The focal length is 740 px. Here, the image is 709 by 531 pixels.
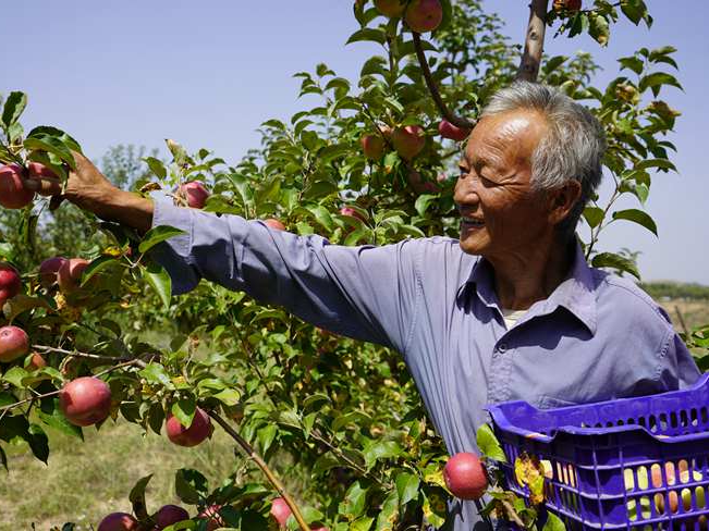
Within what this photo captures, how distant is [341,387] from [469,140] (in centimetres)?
134

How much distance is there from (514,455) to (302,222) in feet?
2.96

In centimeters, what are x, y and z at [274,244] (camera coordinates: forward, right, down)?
(144, -15, -4)

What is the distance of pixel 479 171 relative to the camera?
1.45m

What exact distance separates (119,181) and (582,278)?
9.69 m

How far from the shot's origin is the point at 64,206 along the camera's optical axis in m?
7.65

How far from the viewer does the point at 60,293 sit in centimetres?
136

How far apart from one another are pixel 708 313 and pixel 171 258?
412 inches

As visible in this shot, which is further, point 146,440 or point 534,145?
point 146,440

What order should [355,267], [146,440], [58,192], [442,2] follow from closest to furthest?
[58,192] < [355,267] < [442,2] < [146,440]

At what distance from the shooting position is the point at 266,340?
90.9 inches

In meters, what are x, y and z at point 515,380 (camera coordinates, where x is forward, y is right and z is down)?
(1.34, 0.29, 0.21)

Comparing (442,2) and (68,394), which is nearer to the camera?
(68,394)

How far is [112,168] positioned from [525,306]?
980 cm

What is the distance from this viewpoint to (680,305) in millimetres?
12053

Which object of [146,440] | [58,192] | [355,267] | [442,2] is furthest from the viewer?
[146,440]

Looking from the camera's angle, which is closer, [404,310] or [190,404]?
[190,404]

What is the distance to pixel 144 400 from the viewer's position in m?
1.29

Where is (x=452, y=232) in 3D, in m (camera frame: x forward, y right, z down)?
(2.46, 0.32, -0.11)

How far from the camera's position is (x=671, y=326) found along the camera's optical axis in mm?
1402

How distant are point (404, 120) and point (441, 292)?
778 millimetres

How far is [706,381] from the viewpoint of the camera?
4.52 ft

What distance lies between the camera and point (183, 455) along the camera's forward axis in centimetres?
422
